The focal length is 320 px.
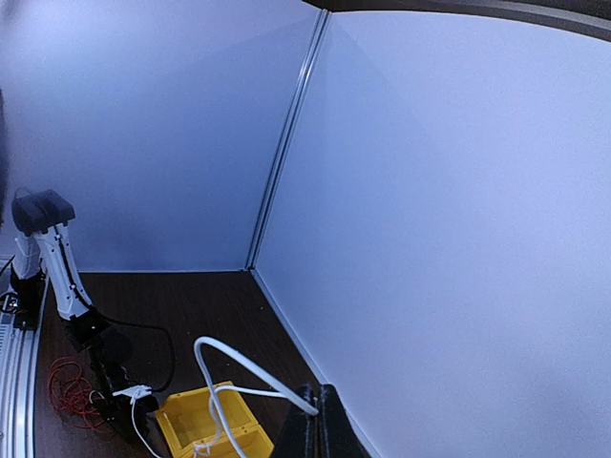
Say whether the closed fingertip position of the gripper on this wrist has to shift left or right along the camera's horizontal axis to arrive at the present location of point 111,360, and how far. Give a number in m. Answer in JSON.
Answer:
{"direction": "left", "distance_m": 0.349}

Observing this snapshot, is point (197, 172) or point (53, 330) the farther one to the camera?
point (197, 172)

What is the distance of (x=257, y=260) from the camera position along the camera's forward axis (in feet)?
3.925

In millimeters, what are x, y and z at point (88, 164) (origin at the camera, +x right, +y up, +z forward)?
(-626, 176, 757)

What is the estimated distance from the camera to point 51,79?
588 millimetres

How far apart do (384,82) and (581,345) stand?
0.655 m

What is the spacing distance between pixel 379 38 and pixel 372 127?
0.235m

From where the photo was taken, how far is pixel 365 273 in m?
0.729

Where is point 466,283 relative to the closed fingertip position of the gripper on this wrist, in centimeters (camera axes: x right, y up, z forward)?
(27.0, -4.4, 42.3)

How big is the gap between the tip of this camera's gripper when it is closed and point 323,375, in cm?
81.7

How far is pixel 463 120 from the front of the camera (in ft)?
1.705

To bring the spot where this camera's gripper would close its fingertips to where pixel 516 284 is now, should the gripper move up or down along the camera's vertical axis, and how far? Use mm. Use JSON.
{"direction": "down", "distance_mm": 37}

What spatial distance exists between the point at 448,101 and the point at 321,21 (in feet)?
1.860

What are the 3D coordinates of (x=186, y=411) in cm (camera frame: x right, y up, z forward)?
(-26.4, -39.5, 58.2)

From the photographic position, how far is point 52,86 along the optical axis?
60.0 cm

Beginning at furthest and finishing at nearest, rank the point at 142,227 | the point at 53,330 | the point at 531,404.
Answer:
the point at 142,227 > the point at 53,330 > the point at 531,404

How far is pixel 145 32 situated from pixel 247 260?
866 mm

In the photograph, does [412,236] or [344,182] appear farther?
[344,182]

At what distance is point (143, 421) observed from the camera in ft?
1.649

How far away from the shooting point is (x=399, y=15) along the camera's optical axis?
63.2 cm

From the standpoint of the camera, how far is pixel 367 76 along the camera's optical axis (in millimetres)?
733

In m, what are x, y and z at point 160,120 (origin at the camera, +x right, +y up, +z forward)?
(-0.418, 0.298, 0.811)

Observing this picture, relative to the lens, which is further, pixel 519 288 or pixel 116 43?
pixel 116 43

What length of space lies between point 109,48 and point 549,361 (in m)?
1.135

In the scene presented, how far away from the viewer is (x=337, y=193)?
823mm

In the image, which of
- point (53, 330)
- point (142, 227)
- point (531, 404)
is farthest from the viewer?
point (142, 227)

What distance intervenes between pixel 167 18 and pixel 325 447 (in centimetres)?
93.1
